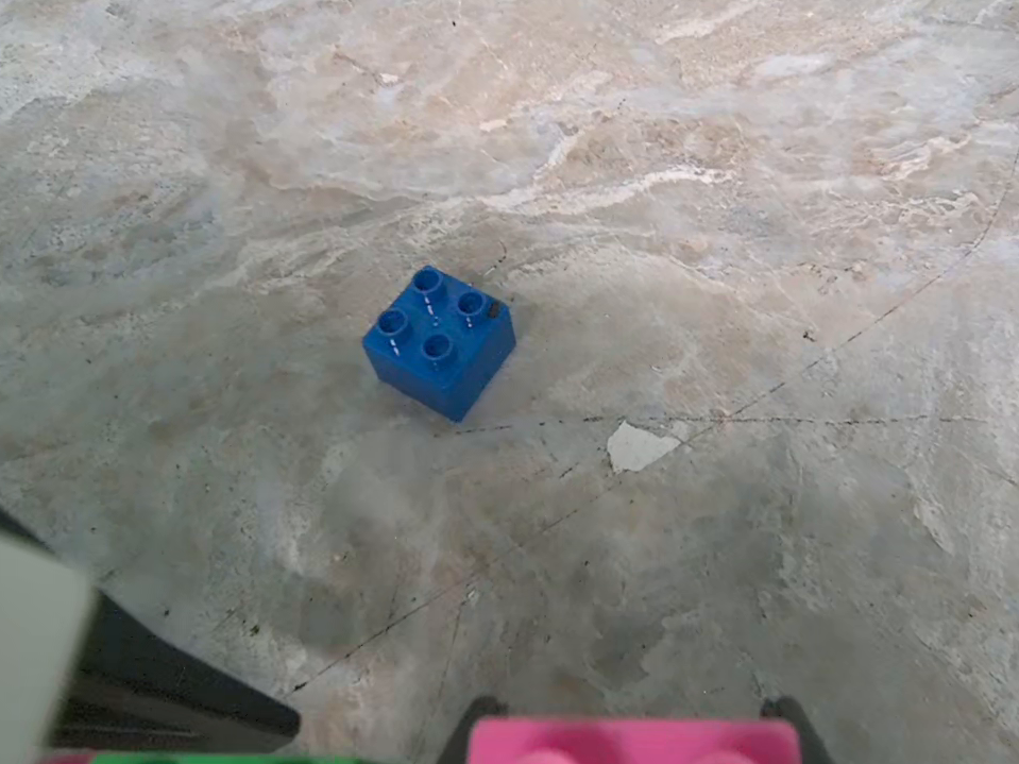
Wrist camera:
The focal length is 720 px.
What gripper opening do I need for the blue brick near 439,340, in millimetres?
~36 mm
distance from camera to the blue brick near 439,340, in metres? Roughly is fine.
~0.21 m
